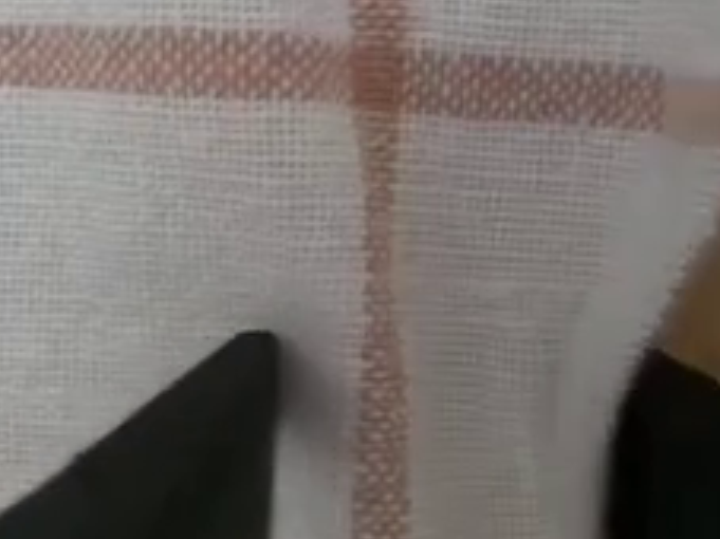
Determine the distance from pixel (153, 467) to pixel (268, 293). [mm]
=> Approx. 45mm.
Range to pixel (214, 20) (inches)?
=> Approx. 4.4in.
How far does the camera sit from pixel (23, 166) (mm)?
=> Approx. 118mm.
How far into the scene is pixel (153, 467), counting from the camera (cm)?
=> Approx. 7.4cm.
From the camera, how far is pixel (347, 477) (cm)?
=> Approx. 11.8cm.
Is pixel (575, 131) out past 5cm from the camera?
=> Yes.
